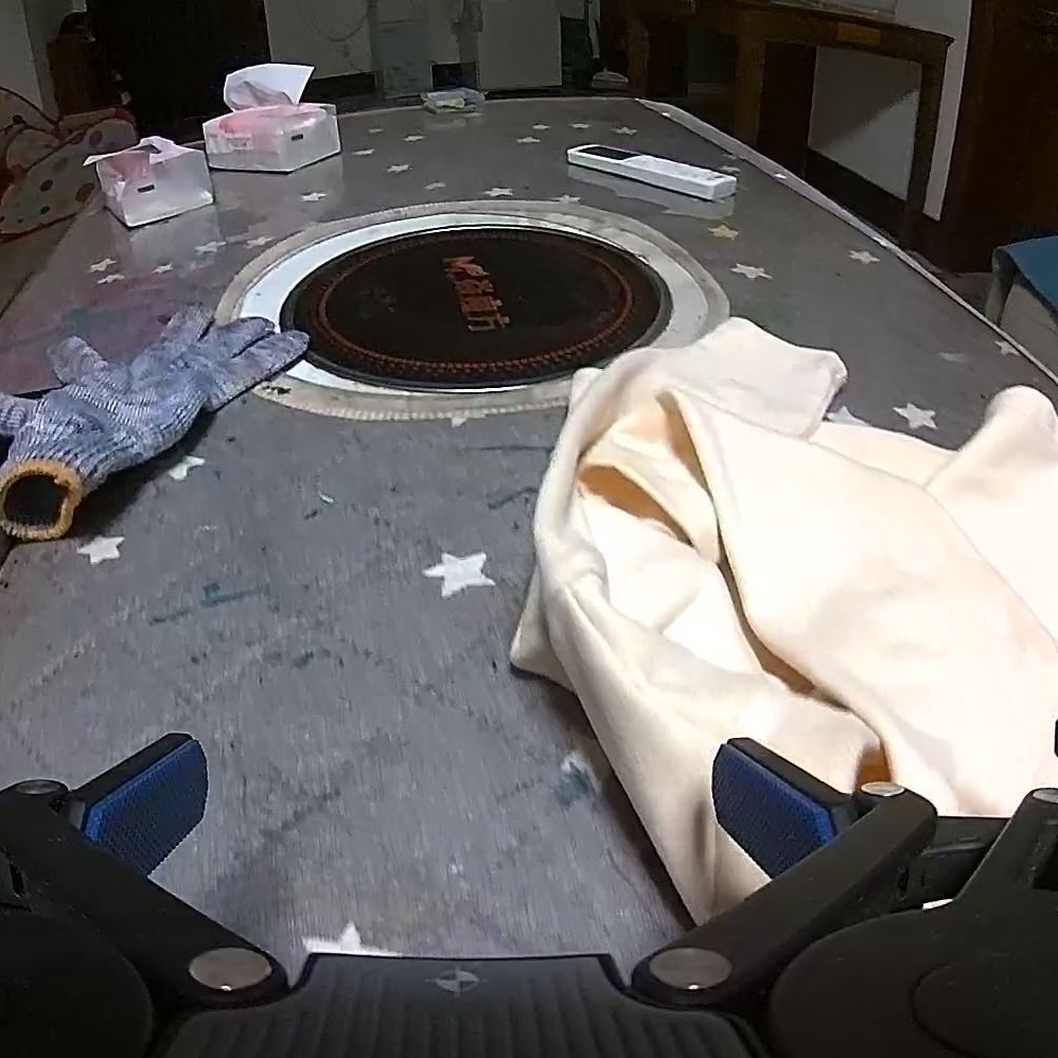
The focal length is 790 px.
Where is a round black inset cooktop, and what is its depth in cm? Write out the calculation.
Pixel: (458, 305)
Edge pixels: (282, 312), (667, 304)
Apparent size = √((667 - 282)² + (312 - 304)²) = 385 px
True size ≈ 23.7 cm
Depth = focal length × true size / apparent size = 790 × 23.7 / 385 = 48.6 cm
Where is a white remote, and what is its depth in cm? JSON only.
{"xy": [658, 172], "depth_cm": 60.3}
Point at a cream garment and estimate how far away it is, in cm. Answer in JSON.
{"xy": [870, 602], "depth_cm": 23.4}
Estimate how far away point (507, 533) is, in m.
0.302
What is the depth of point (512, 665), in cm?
25.5
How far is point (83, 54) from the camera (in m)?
3.230
